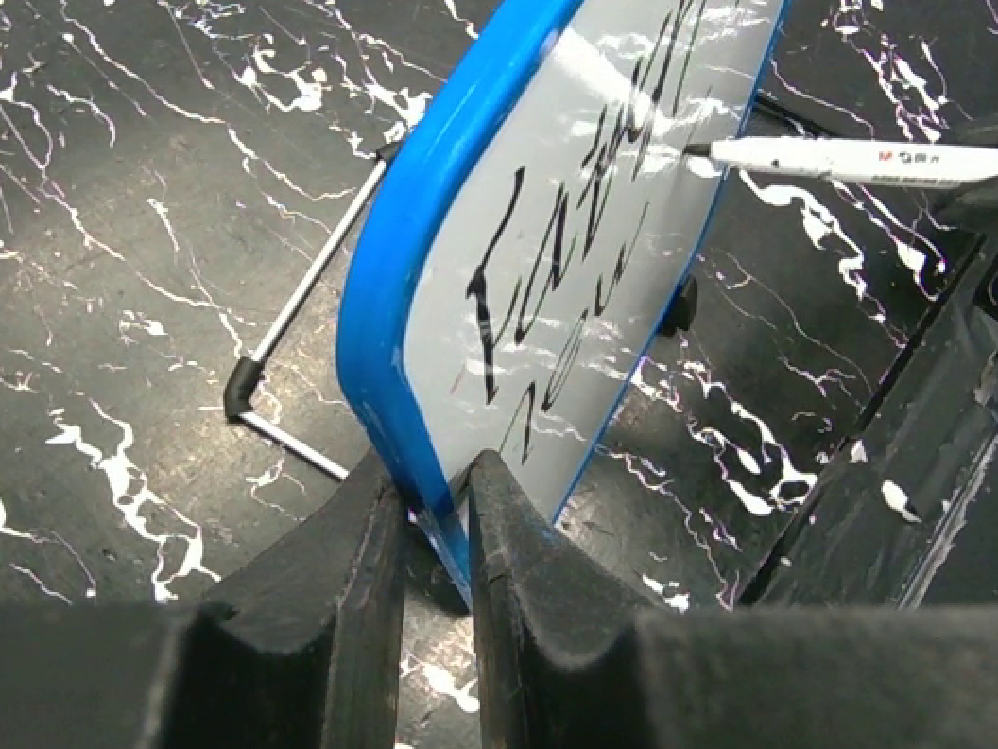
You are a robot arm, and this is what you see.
Which side border of the image, right or left, has more space between it and the white marker at column 921, row 165?
left

If I crop the image to keep only what lies left of the gripper, will the white marker at column 921, row 165 still be in the crop?
no

